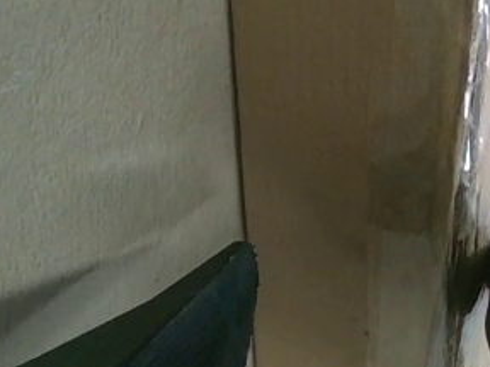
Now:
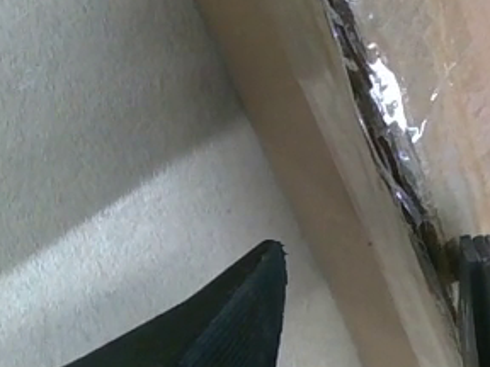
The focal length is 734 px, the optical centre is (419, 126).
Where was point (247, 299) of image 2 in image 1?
on the gripper
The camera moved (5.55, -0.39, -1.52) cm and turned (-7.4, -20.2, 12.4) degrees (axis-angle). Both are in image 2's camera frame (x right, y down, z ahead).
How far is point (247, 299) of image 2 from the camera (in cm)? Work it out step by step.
In image 1: it moves with the camera, so can't triangulate
Depth ≈ 11.3 cm
